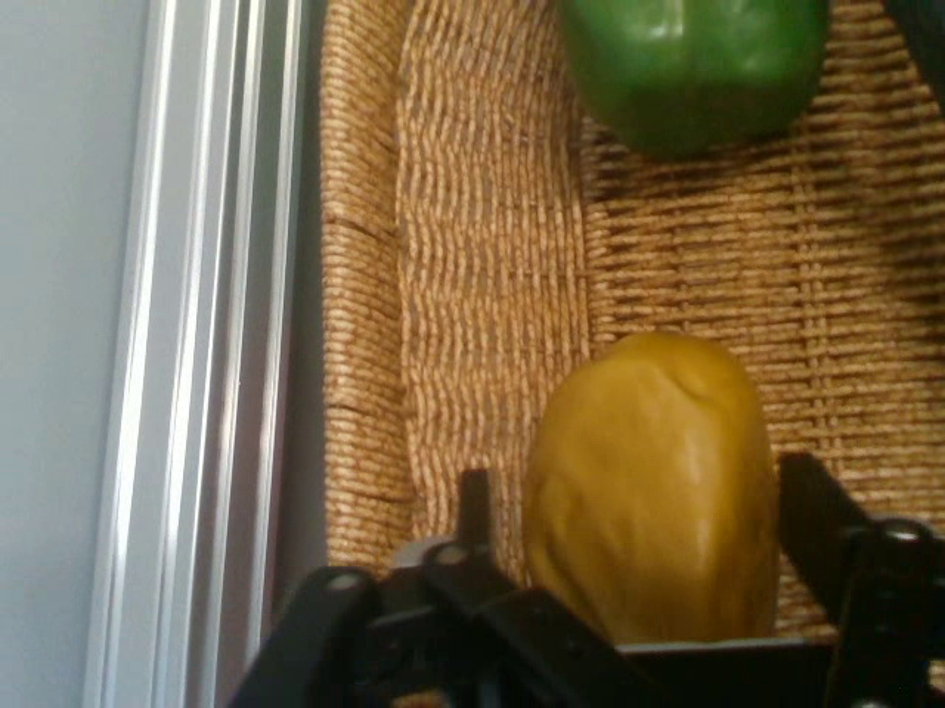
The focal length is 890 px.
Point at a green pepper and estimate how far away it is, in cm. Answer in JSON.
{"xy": [693, 62], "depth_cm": 20.2}
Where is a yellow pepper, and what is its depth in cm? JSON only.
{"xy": [653, 478], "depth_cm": 18.7}
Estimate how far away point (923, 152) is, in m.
0.223
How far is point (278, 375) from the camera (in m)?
0.458
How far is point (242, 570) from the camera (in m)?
0.433
